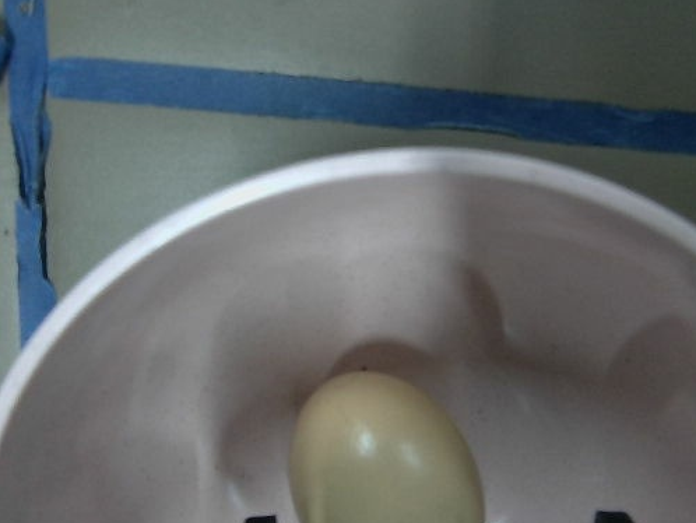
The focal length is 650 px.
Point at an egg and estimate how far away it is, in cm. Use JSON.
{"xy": [383, 471], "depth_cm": 13.8}
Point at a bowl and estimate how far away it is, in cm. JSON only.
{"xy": [617, 367], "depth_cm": 14.4}
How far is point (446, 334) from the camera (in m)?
0.160
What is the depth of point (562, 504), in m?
0.164
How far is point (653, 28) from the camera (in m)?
0.150
